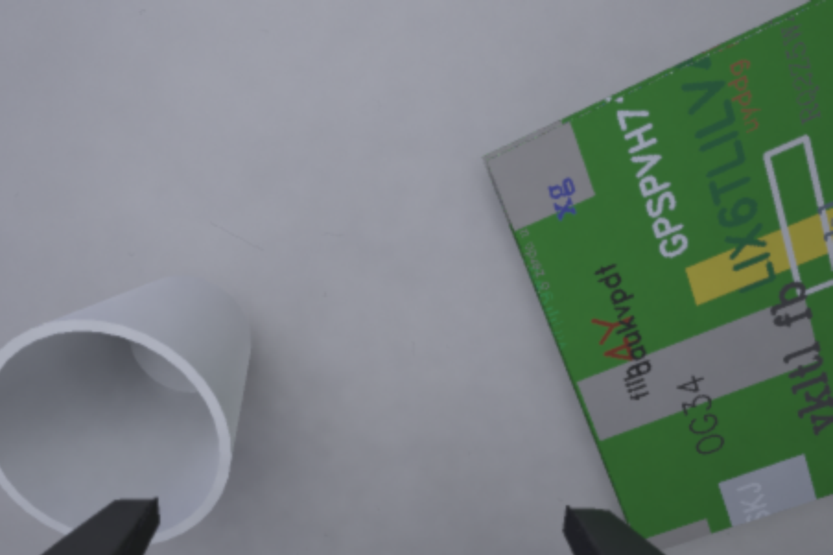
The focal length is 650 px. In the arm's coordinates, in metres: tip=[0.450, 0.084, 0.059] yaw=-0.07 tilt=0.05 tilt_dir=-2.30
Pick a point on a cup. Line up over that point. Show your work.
Cup: at (120, 406)
Where the gripper would land: (376, 309)
Gap right in the image ≈ -0.089 m
Gap up in the image ≈ -0.030 m
Image right, in the arm's axes = (cos(yaw), sin(yaw)) = (cos(-0.07), sin(-0.07)) = (0.998, -0.070)
Image up, in the arm's axes = (-sin(yaw), cos(yaw)) = (0.070, 0.998)
Move = gap right × image right + gap up × image up = -0.089 × (0.998, -0.070) + (-0.030) × (0.070, 0.998) = (-0.091, -0.024) m
Goal = tip + move = (0.450, 0.084) + (-0.091, -0.024) = (0.359, 0.060) m
Distance to move = √((-0.091)² + (-0.024)²) = 0.094 m
Lined up before the move (within 0.02 m)? 0.094 ≥ 0.02, so no
